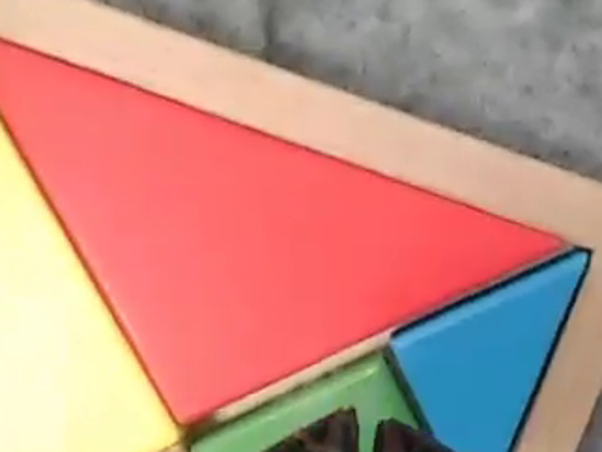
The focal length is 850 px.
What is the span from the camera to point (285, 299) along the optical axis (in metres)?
0.14

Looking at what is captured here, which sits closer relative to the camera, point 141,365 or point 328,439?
point 328,439

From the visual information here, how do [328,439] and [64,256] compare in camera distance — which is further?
[64,256]

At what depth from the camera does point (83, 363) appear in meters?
0.14

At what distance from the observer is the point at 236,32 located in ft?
0.46

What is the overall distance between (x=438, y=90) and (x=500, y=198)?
0.02 m

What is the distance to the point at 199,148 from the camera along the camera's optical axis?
0.444 ft

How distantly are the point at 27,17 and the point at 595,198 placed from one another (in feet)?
0.30

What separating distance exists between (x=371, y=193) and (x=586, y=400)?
0.05 m

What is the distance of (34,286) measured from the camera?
0.14 metres

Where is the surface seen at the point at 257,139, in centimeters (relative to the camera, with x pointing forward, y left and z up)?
(13.4, 0.7, 1.3)

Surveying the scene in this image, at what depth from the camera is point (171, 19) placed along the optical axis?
14.2 cm

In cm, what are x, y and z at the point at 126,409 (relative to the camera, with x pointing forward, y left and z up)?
(14.1, 2.8, -3.0)

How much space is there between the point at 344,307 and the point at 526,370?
3.2 centimetres

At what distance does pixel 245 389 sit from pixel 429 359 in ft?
0.10

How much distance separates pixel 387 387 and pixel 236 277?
0.03m

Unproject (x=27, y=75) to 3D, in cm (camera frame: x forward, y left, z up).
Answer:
(13.6, 4.0, 2.2)

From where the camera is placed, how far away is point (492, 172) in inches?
5.19

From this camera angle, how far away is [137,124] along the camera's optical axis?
0.14 m

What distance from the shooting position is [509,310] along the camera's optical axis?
13.4 centimetres
